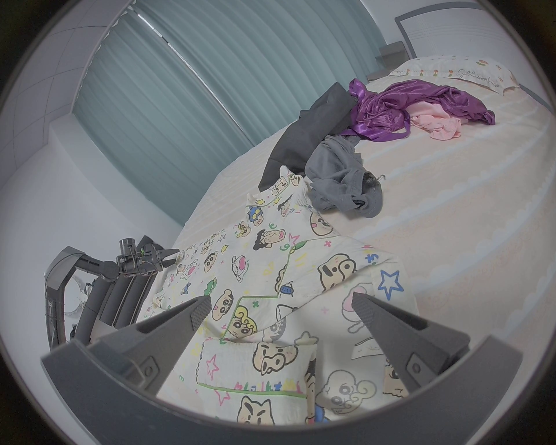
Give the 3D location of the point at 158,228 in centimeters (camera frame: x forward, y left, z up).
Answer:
(180.0, 171.9, -8.5)

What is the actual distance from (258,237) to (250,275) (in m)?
0.074

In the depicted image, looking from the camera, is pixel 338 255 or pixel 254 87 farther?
pixel 254 87

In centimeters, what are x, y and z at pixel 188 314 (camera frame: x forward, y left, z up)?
(6.2, 4.5, -4.6)

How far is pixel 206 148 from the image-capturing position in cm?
139.0

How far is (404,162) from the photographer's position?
0.602 ft

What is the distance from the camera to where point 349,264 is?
4.91 inches

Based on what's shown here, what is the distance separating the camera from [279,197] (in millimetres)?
318

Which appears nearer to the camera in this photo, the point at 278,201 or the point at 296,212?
the point at 296,212

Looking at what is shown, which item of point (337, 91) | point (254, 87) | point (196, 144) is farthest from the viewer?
point (196, 144)

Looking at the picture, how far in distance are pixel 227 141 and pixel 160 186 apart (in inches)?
45.87

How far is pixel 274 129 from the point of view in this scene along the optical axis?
4.153 feet

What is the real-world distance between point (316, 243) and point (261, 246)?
0.113 meters

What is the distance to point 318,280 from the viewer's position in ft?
0.452

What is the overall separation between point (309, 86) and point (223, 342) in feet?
5.264

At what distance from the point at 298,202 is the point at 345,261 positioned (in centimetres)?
12.5

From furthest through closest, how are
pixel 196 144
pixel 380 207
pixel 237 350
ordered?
pixel 196 144 → pixel 380 207 → pixel 237 350

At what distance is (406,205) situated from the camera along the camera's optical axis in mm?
147

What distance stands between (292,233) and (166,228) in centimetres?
243.0

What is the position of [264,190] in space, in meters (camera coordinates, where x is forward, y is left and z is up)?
(0.378, 0.034, 0.083)

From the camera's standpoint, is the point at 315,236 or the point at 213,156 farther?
the point at 213,156

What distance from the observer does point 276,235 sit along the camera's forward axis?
0.251 metres

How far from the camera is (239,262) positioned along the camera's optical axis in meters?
0.260
